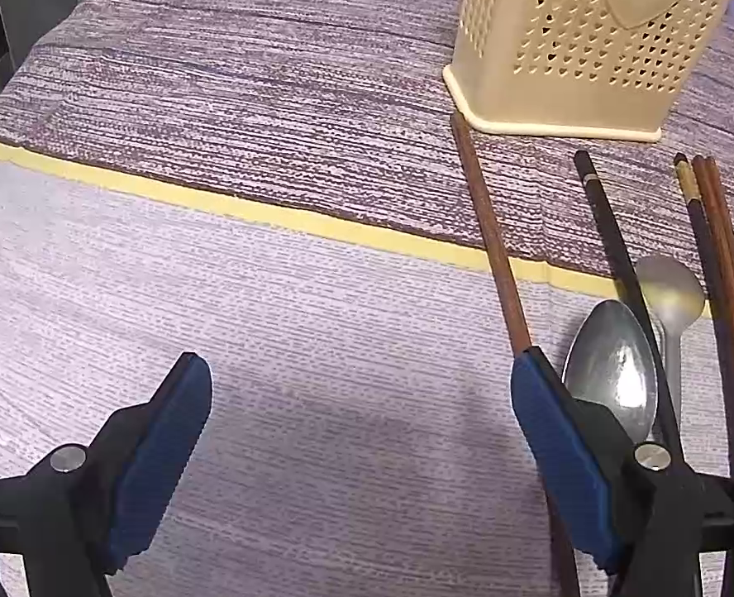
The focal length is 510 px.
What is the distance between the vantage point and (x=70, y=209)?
183 mm

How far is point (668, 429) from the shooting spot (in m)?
0.155

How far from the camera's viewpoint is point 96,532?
62mm

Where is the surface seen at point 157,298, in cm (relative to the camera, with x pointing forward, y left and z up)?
(16.7, 7.3, -0.1)

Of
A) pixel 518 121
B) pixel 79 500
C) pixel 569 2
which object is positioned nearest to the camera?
pixel 79 500

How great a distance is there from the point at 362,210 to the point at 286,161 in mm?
42

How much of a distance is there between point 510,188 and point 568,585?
0.165 metres

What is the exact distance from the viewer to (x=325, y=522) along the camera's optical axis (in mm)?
134

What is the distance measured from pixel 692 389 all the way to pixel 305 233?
0.165 m

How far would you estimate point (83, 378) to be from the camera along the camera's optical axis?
0.480 feet

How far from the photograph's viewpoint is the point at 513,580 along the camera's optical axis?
0.420 feet

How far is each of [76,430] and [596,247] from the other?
0.211 metres

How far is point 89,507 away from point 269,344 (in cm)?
10.0

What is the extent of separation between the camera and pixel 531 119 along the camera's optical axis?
0.784 ft

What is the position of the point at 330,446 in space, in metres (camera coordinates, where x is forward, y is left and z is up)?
(0.147, 0.011, -0.045)

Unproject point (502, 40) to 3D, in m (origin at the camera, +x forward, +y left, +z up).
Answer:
(0.199, -0.062, 0.113)

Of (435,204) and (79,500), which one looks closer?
(79,500)

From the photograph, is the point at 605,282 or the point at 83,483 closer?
the point at 83,483

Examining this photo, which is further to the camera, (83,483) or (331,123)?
(331,123)

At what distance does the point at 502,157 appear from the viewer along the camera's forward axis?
23.0 cm

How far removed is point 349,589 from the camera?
12.4 centimetres

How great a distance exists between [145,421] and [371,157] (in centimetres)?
16.5

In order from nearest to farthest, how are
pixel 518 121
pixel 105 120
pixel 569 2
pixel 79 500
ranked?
1. pixel 79 500
2. pixel 569 2
3. pixel 105 120
4. pixel 518 121
